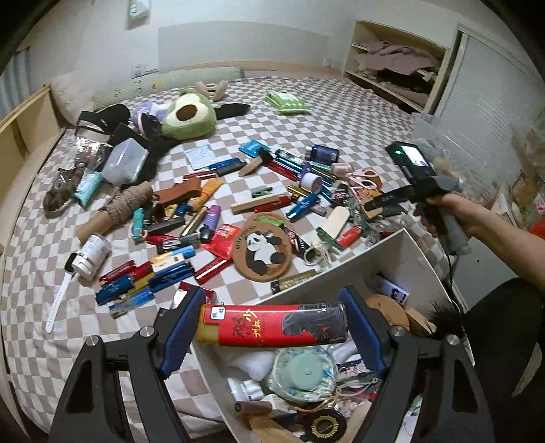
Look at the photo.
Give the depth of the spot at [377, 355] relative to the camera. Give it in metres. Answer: 0.064 meters
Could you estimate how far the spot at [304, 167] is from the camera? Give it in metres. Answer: 0.493 meters
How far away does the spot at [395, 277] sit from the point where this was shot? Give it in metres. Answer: 0.299 meters
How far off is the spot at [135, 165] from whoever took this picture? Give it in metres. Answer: 0.404 meters
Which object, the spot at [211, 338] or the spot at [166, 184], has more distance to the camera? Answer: the spot at [166, 184]
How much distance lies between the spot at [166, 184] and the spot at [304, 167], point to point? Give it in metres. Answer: 0.336 meters
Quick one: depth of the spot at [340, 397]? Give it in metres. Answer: 0.188 meters
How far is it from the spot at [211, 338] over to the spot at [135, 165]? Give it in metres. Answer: 0.476 meters
